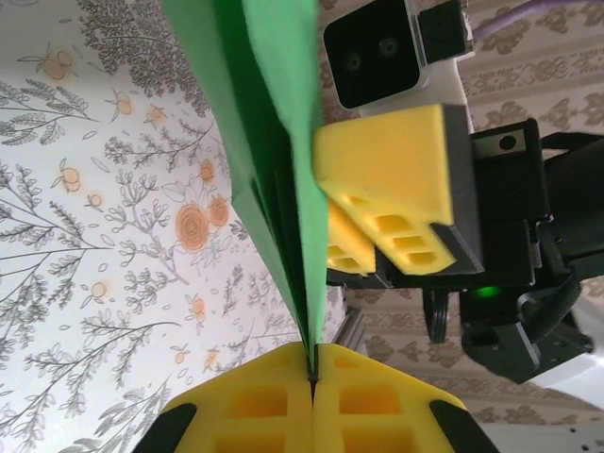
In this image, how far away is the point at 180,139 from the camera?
0.987 ft

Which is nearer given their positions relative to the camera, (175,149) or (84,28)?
(84,28)

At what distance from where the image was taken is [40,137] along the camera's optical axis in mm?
197

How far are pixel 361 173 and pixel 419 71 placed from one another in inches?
3.67

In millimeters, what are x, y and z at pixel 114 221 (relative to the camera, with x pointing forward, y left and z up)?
(237, 123, 4)

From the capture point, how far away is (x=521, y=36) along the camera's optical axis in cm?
53.4

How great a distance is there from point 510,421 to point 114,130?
0.782m

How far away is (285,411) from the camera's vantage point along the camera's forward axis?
0.065m

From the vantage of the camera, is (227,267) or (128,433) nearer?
(128,433)

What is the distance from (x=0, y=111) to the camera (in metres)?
0.181

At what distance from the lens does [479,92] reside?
57.1 centimetres

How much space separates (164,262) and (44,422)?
117mm

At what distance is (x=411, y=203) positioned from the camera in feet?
0.295

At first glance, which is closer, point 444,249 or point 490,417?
point 444,249

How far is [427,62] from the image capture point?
15.7 centimetres

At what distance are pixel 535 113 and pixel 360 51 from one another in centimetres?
51.1

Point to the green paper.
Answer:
[274,159]

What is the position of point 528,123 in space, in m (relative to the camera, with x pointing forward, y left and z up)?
(0.143, -0.088, 0.041)
